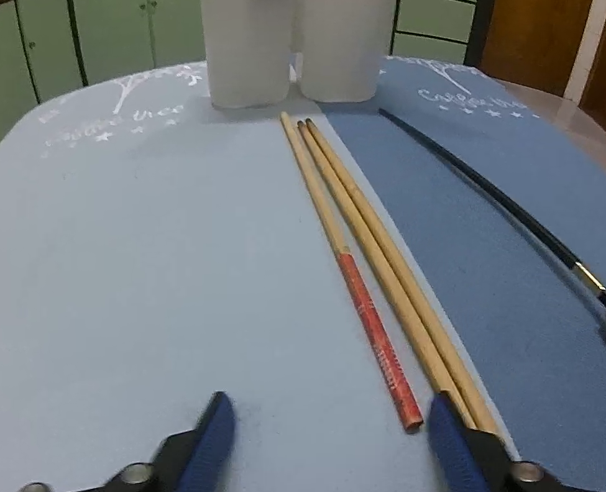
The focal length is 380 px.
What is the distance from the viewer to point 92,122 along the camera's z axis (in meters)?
0.296

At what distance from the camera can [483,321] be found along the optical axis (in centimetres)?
14.6

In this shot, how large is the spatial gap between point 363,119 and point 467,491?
0.865 ft

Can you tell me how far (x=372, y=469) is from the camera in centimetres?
10.4

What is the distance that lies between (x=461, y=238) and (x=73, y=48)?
2.283 m

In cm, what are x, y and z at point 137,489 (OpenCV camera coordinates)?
(-3.7, 5.0, 6.3)

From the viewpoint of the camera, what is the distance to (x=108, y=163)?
0.787ft

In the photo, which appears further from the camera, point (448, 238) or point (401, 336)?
point (448, 238)

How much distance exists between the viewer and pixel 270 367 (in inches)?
5.17

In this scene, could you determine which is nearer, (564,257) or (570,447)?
(570,447)

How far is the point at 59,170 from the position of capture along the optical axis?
0.240 meters

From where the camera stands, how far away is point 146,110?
30.3 centimetres

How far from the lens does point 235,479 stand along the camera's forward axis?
10.1 cm

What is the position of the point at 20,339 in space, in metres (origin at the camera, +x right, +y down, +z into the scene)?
(-0.132, 0.037, 0.136)

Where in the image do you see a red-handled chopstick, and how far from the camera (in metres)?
[363, 299], 0.149 metres

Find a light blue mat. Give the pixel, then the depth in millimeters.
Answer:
[114,261], 170 millimeters

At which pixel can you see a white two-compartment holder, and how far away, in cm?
[294, 34], 27.7 cm

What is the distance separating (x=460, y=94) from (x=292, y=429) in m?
0.360

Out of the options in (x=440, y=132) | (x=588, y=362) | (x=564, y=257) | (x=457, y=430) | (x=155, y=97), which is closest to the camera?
(x=457, y=430)

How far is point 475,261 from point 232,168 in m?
0.148
